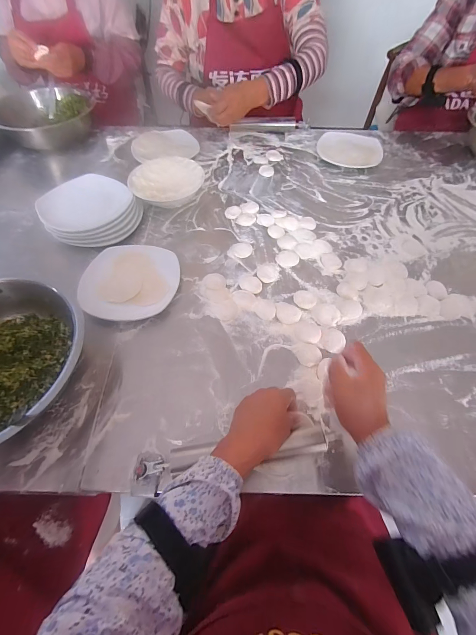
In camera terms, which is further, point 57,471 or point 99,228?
point 99,228

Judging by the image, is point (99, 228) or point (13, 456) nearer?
point (13, 456)

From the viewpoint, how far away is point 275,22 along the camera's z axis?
799 mm

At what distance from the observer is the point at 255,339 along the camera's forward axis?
50.0cm

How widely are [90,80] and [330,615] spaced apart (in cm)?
134.2

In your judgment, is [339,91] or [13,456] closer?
[13,456]

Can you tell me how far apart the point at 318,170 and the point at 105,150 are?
23.61 inches

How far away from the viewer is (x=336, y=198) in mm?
722

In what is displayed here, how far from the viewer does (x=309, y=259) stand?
0.602 meters

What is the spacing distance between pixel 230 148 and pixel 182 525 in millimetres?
885

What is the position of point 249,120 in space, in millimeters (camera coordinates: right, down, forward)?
(36, -600, 887)

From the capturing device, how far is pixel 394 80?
0.881m

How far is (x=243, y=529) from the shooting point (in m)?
0.407

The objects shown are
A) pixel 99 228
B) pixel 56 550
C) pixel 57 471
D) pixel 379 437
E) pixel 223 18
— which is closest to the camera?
pixel 379 437

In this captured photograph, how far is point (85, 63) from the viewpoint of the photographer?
2.899ft

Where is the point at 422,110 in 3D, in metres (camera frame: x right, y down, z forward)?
(0.617, -0.690, 0.974)

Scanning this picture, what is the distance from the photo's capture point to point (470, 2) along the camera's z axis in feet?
2.545

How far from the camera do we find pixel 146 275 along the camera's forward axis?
56.1 centimetres

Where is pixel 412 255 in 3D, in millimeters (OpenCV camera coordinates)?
(367, -130, 613)

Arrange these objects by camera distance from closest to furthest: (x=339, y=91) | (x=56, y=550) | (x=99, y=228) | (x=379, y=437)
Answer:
(x=379, y=437)
(x=56, y=550)
(x=99, y=228)
(x=339, y=91)

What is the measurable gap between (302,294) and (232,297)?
0.133 meters

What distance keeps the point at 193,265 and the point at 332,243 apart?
0.303 metres

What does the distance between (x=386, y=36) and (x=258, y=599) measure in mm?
2271
